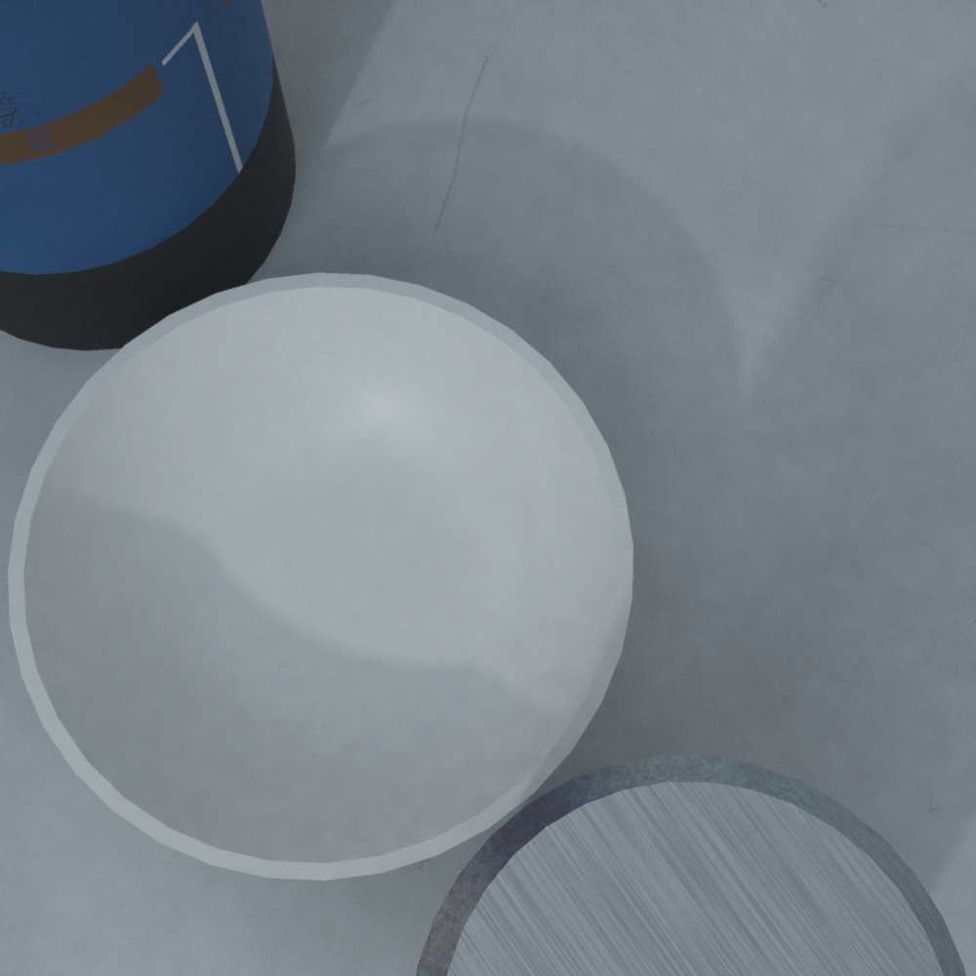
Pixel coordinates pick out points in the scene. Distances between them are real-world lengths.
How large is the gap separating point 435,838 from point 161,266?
127 mm

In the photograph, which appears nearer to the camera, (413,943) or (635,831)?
(635,831)

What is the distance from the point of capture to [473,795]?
0.293 meters

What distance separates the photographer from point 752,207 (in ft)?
1.163

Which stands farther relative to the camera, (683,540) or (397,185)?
(397,185)

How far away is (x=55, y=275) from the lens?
30.8cm

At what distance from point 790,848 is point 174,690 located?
15.0cm

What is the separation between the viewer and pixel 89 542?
313 millimetres

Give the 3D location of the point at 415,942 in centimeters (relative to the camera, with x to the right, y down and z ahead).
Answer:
(-1.4, 8.9, 30.8)

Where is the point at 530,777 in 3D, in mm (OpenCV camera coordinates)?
(8, 52, 284)

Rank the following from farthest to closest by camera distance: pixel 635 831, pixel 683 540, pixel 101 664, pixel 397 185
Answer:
pixel 397 185 → pixel 683 540 → pixel 101 664 → pixel 635 831

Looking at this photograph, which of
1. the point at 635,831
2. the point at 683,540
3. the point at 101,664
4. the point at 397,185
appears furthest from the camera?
the point at 397,185

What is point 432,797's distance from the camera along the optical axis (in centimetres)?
29.9

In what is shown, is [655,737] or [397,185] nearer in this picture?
[655,737]

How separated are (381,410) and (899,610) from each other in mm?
117

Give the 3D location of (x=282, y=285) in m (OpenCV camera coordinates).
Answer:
(-0.041, -0.040, 0.312)

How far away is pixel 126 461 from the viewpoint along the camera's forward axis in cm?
31.8

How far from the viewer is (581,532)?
310mm

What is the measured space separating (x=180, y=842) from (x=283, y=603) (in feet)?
0.198

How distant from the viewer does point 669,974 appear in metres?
0.201

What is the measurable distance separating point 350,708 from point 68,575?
62mm

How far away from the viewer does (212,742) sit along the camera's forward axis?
0.311m

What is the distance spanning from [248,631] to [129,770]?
0.041 m
